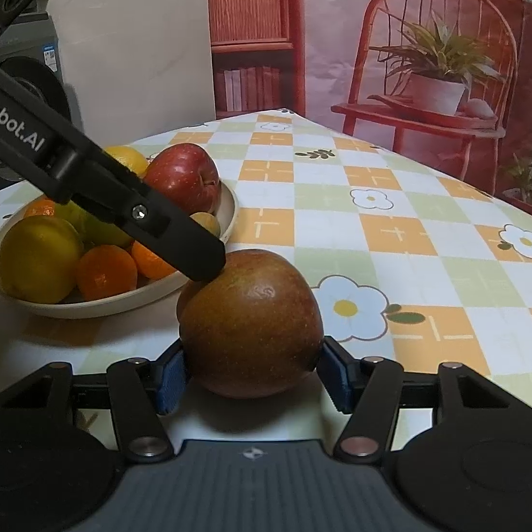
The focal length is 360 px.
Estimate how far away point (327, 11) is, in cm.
62.5
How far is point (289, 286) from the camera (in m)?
0.12
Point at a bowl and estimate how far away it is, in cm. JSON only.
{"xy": [101, 305], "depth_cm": 17.0}
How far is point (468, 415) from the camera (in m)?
0.06
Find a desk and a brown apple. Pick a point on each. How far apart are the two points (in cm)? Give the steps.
Desk: pixel (423, 236), depth ~ 26.1 cm
Brown apple: pixel (250, 330), depth ~ 11.1 cm
Difference across the image ~ 14.1 cm
Depth difference = 26.1 - 11.1 = 15.0 cm
Total distance = sqrt(difference across the image**2 + depth difference**2) = sqrt(14.1**2 + 15.0**2) = 20.6 cm
